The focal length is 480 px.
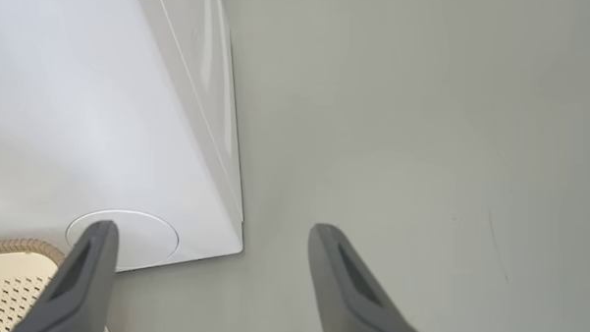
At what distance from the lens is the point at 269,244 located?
1.545ft

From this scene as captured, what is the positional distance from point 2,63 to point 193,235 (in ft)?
0.732

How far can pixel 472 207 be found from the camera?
1.519ft

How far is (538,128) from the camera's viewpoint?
51.0 cm

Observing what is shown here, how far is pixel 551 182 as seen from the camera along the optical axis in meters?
0.469

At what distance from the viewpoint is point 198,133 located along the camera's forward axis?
350 mm

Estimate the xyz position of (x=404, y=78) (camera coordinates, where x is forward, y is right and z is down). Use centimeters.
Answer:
(59.0, 12.3, -10.1)

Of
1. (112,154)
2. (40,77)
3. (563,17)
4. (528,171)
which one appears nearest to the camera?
(40,77)

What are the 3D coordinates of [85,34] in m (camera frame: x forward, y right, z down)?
(0.262, -0.120, -0.076)

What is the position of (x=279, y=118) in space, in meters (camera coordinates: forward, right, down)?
(0.583, -0.019, -0.056)

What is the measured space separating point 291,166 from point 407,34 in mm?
247

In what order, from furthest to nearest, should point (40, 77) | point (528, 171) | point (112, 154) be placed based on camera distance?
1. point (528, 171)
2. point (112, 154)
3. point (40, 77)

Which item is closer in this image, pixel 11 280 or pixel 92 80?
pixel 92 80

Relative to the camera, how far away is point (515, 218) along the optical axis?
1.479 feet

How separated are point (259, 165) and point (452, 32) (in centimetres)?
29.2

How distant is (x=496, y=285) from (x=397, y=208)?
0.334 feet

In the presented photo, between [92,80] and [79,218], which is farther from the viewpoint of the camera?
[79,218]

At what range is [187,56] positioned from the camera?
1.150ft

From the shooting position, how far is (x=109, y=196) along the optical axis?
0.374 m

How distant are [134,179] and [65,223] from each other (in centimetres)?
8.8

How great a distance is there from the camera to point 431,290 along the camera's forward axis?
1.373 feet

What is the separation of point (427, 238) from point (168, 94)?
0.265 m
